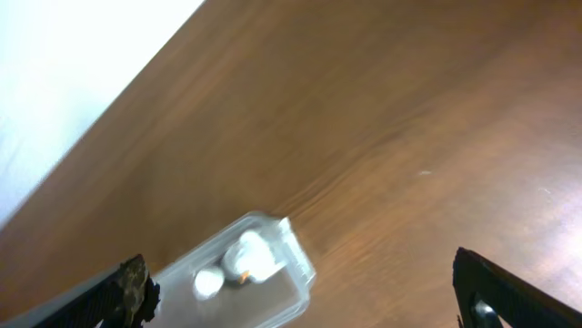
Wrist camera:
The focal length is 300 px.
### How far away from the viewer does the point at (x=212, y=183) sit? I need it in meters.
0.503 meters

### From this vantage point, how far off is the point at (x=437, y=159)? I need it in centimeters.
39.2 centimeters

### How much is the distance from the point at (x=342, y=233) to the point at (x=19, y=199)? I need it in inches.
28.1 inches

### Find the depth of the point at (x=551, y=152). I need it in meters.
0.352 meters

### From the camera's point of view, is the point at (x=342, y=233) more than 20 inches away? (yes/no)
no

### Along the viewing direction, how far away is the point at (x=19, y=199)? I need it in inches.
25.6 inches

